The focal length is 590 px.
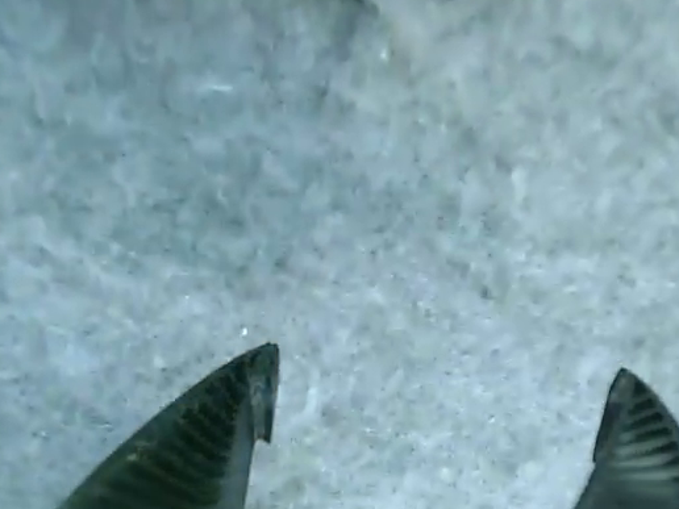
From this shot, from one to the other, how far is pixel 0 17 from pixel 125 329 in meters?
0.074

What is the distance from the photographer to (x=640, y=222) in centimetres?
14.4

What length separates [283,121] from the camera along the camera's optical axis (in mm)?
135

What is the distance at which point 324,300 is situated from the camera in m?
0.144

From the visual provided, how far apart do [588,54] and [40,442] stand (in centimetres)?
16.1

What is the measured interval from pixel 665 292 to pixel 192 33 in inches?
5.04

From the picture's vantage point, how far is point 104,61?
0.429 ft

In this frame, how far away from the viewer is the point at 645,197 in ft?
0.466

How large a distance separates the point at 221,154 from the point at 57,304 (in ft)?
0.175

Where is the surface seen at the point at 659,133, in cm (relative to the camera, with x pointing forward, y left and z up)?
(13.9, -7.5, 2.8)

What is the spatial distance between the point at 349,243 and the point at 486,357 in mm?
46

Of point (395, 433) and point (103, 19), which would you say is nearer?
point (103, 19)

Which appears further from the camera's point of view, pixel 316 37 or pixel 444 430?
pixel 444 430

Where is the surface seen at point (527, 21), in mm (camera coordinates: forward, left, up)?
(132, -42, 52)

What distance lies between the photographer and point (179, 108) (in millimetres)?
133

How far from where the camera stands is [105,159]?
135 mm

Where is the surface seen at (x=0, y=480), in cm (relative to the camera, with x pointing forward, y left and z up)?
(15.0, 8.6, -5.7)

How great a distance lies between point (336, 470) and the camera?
0.506 feet

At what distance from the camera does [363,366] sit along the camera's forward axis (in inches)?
5.84

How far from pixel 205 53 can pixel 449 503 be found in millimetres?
128
